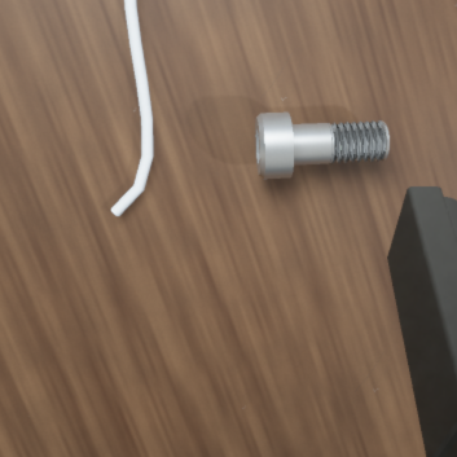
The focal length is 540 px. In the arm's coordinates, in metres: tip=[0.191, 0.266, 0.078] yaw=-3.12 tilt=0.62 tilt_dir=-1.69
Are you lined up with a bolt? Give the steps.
Bolt: pixel (315, 144)
Where the gripper would land if lowered vertically: (187, 139)
Error right in the image ~ 0.059 m
Error up in the image ~ 0.001 m
Image right, in the arm's axes = (cos(yaw), sin(yaw)) = (cos(-3.12), sin(-3.12)) = (-1.000, -0.022)
Image up, in the arm's axes = (-sin(yaw), cos(yaw)) = (0.022, -1.000)
Move = error right * image right + error up * image up = 0.059 * (-1.000, -0.022) + 0.001 * (0.022, -1.000) = (-0.059, -0.002) m
Target = tip + move = (0.191, 0.266) + (-0.059, -0.002) = (0.132, 0.264) m
Length of the move = sqrt((-0.059)**2 + (-0.002)**2) = 0.059 m
Lined up (within 0.02 m)? 0.059 >= 0.02, so no
